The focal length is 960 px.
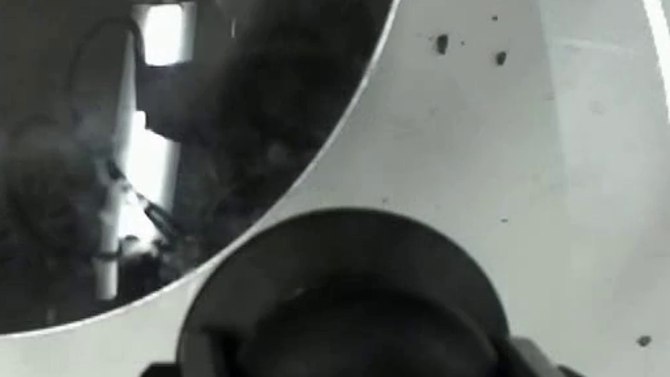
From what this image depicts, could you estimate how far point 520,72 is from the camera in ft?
1.226

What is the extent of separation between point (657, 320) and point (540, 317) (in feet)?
0.154

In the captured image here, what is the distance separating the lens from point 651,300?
409 mm

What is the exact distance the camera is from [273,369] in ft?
0.496

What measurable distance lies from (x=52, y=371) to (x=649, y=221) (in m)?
0.248

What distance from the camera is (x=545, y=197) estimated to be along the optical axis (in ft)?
1.280

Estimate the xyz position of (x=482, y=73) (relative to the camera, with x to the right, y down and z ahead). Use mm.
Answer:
(52, -41, 372)

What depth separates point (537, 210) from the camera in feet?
1.284

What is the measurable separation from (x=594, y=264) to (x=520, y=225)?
0.035 m

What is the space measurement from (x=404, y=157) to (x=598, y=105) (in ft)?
0.237

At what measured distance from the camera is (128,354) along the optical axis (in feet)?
1.291

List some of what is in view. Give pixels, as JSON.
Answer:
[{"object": "lid glass", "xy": [645, 249]}]

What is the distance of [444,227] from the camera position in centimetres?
39.1

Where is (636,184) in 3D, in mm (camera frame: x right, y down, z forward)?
(113, 0, 393)

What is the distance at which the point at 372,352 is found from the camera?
6.01 inches
